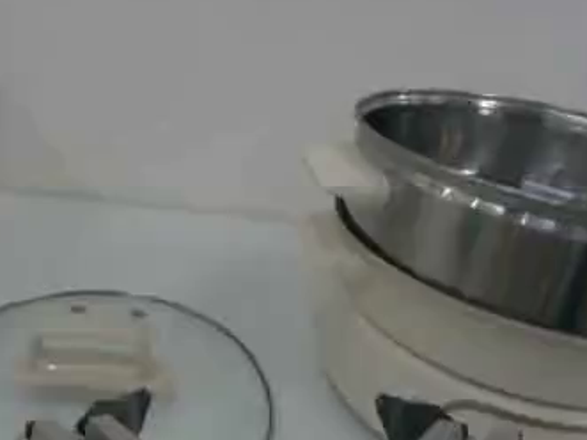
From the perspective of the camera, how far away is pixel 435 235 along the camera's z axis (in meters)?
0.354

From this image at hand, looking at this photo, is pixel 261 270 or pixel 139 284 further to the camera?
pixel 261 270

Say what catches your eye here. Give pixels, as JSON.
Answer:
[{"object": "cover", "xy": [73, 410]}]

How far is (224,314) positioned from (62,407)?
0.186m

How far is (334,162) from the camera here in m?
0.402

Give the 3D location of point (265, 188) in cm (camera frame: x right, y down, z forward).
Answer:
(-3.8, -3.9, 75.6)

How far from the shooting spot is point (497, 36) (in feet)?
2.239

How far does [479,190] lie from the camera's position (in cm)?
32.8

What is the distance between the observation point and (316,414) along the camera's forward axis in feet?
1.520

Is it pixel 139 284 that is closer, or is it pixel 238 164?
pixel 139 284

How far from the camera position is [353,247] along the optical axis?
1.370ft

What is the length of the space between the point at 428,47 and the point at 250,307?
355mm

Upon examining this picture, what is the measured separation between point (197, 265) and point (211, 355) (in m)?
0.157

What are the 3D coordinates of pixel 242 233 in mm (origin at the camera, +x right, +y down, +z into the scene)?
(-65, 17, 726)

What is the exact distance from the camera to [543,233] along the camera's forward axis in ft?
1.040

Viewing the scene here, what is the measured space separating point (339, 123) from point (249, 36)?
147 mm

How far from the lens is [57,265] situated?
0.600m

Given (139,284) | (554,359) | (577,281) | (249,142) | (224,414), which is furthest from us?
(249,142)
